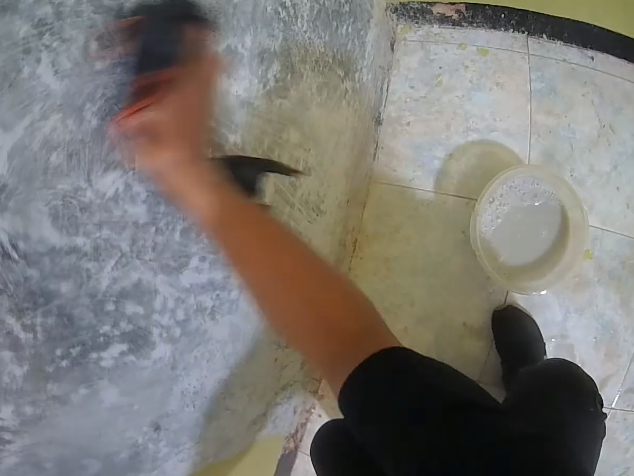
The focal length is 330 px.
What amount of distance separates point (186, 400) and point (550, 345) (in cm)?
70.5

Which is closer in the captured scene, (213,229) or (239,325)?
(213,229)

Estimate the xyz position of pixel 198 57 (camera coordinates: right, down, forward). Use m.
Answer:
(-0.111, -0.172, 0.260)

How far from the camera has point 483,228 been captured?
53.0 centimetres

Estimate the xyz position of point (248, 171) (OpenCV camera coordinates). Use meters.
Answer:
(-0.065, -0.064, 0.303)

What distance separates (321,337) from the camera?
0.966 ft

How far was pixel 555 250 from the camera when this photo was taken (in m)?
0.475

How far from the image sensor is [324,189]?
58.4 centimetres

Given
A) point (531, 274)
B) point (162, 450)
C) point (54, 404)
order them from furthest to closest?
point (531, 274) > point (162, 450) > point (54, 404)

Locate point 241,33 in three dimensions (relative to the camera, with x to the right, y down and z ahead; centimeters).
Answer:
(-8.6, -24.1, 31.9)

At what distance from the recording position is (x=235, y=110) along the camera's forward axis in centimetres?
35.1

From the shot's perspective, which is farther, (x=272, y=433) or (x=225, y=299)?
(x=272, y=433)

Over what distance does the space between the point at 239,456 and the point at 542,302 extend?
28.26 inches

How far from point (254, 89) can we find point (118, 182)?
0.676 feet

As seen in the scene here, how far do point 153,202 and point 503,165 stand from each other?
2.227 ft

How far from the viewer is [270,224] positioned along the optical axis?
0.288 metres

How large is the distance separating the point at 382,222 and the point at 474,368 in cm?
40.0

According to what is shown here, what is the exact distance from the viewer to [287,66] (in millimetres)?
408

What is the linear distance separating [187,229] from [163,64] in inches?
7.04

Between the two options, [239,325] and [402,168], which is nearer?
[239,325]

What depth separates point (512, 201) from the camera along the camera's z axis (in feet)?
1.663

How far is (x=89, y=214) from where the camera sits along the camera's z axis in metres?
0.227

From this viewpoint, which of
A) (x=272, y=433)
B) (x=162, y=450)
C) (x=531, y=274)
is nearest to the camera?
(x=162, y=450)
